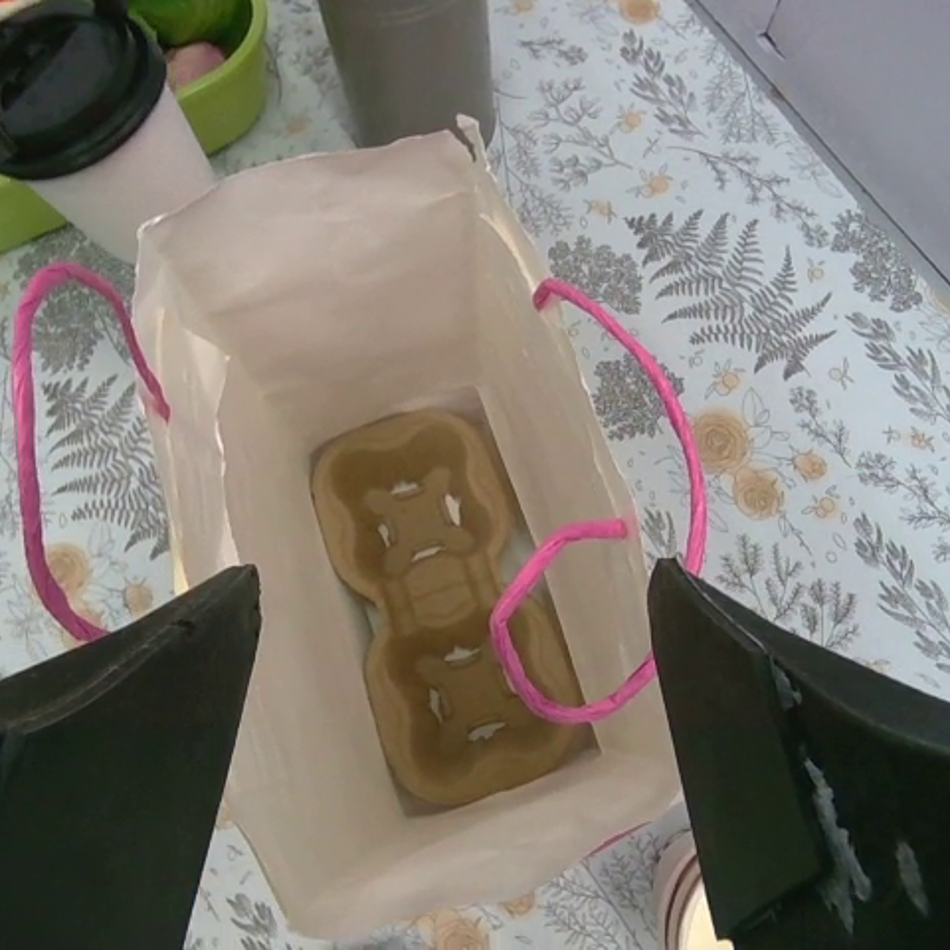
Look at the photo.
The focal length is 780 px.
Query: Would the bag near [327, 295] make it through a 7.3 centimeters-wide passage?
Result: nope
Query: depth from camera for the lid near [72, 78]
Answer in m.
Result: 0.319 meters
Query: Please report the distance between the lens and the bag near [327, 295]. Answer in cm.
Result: 31.3 centimeters
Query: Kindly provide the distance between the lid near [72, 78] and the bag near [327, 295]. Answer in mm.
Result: 142 millimeters
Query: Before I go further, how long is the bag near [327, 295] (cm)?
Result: 22.8 centimeters
